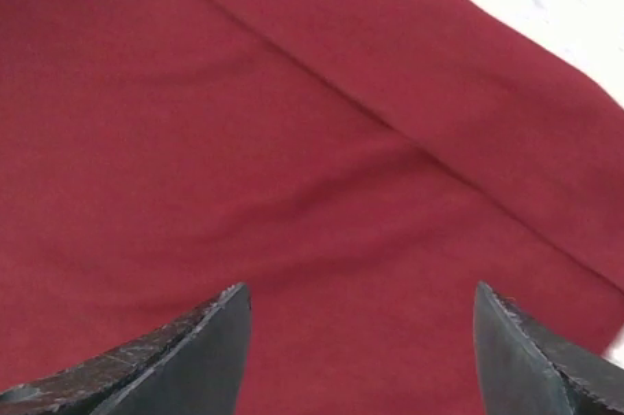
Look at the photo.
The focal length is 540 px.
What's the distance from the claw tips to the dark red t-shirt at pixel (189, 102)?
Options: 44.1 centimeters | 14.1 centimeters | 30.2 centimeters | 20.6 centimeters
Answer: 20.6 centimeters
